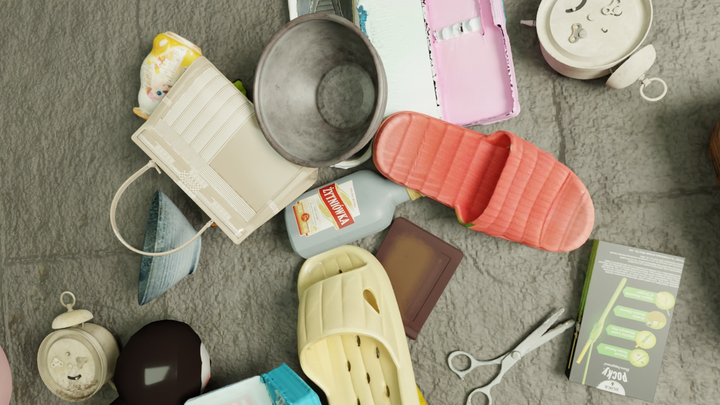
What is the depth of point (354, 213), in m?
0.557
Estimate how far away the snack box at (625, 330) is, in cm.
52.9
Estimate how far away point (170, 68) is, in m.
0.603
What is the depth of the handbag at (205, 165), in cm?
55.4
